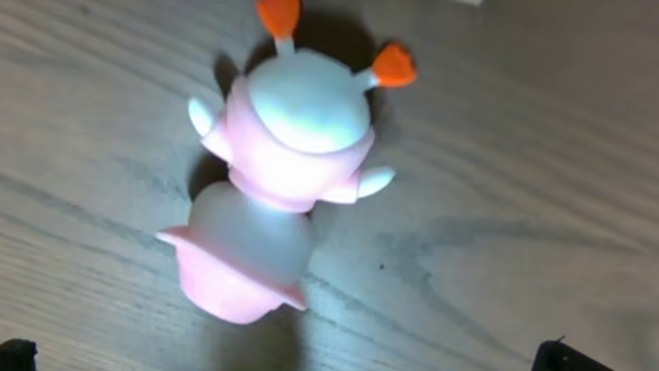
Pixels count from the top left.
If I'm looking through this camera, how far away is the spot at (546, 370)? 90 mm.
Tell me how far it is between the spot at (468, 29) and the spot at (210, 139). 105 mm.
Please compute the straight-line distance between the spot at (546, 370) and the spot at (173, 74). 171 mm.
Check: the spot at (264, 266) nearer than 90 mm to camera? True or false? False.
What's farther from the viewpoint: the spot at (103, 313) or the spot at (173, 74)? The spot at (103, 313).
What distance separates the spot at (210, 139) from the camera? 186 mm.
